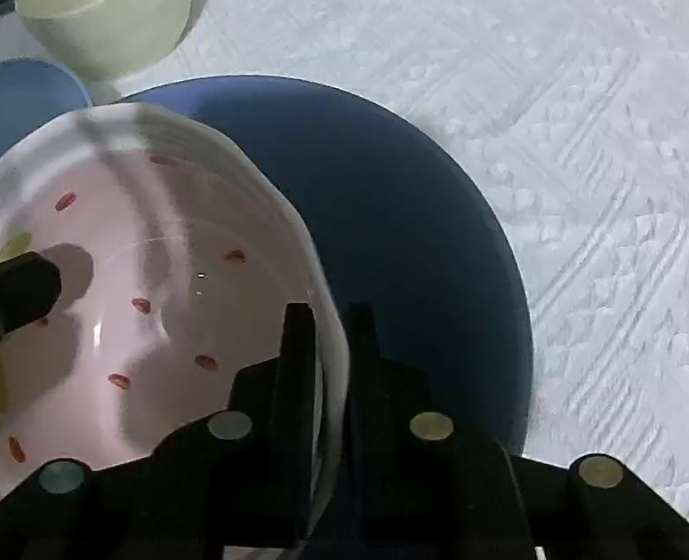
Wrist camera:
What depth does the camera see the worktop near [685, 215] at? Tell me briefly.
Depth: 19.5 cm.
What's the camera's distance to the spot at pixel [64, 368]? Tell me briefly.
Maybe 15.0 cm.
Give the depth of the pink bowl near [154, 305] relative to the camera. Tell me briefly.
Close to 15.8 cm.
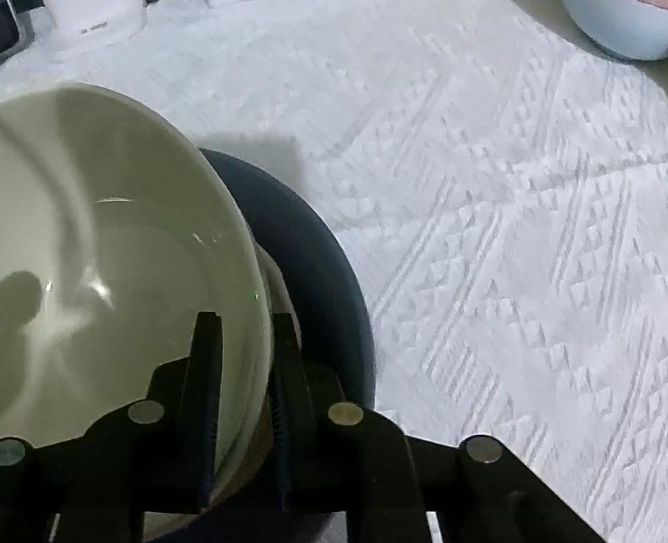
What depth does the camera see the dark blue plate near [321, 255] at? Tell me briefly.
Depth: 12.8 cm.
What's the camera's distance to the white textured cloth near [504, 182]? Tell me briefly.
Maybe 23.2 cm.
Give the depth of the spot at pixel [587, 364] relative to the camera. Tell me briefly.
Close to 18.4 cm.
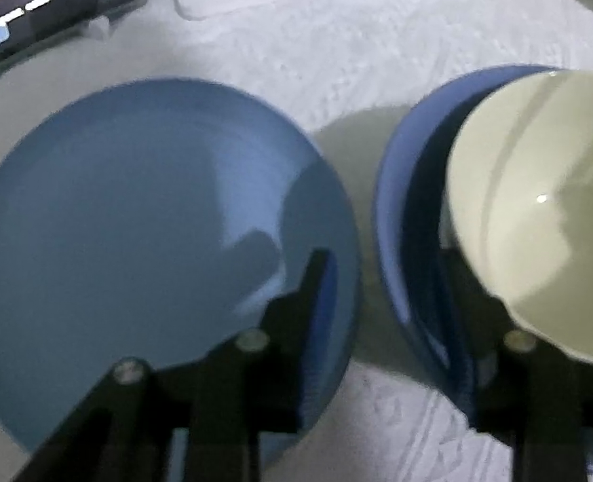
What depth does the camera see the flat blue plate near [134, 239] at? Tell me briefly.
Depth: 19.6 cm.
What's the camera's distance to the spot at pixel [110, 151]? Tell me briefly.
Maybe 20.7 cm.
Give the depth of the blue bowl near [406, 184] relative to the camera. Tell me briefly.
Close to 12.3 cm.
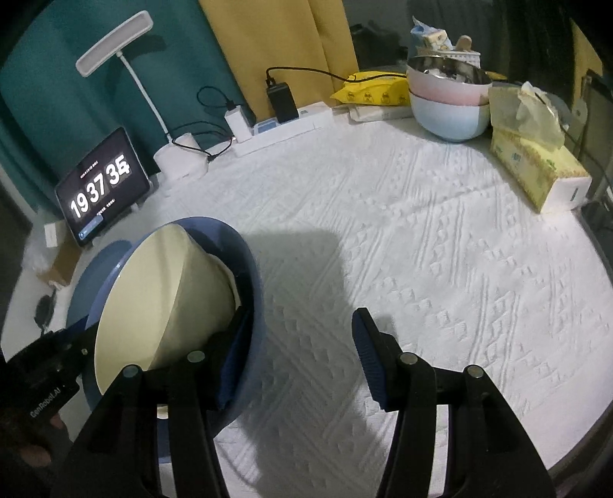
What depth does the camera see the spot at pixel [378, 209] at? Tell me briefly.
Depth: 21.9 cm.
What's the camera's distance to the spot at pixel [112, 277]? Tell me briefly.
Maybe 14.8 cm.
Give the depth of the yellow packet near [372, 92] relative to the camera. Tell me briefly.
Close to 30.7 cm.
